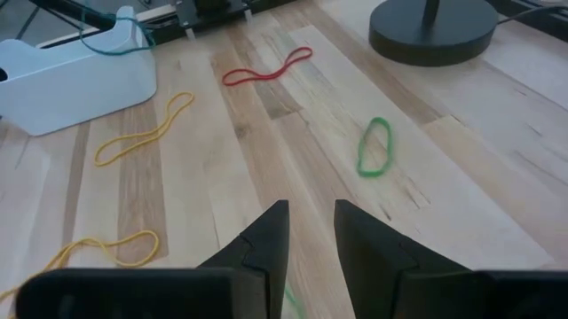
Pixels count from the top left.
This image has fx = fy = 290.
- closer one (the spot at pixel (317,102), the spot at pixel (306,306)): spot at pixel (306,306)
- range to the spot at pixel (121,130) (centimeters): 36.4
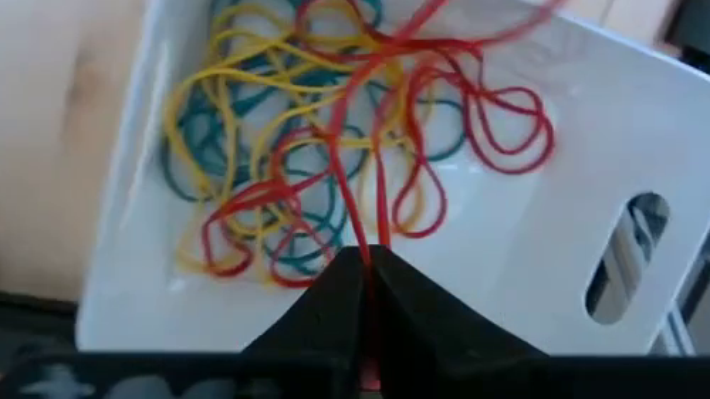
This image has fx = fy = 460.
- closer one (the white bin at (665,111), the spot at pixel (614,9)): white bin at (665,111)
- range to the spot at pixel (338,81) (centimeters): 19.3
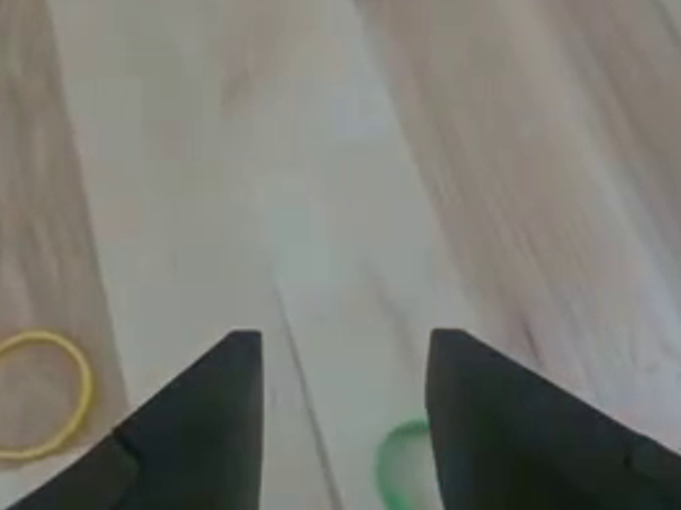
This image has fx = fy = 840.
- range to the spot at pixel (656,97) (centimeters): 22.2
